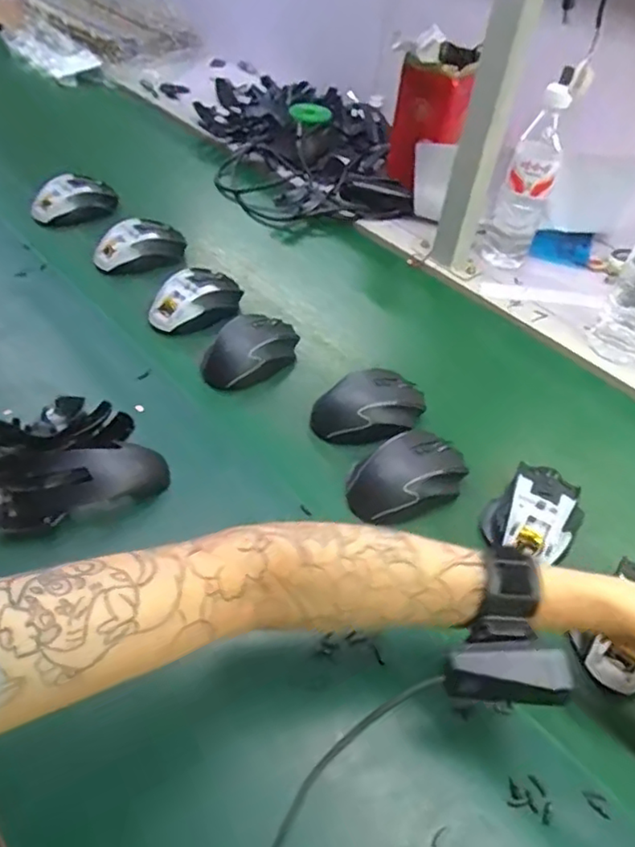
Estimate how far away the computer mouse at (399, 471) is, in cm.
56.9
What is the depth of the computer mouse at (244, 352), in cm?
67.7
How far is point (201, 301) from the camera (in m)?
0.709
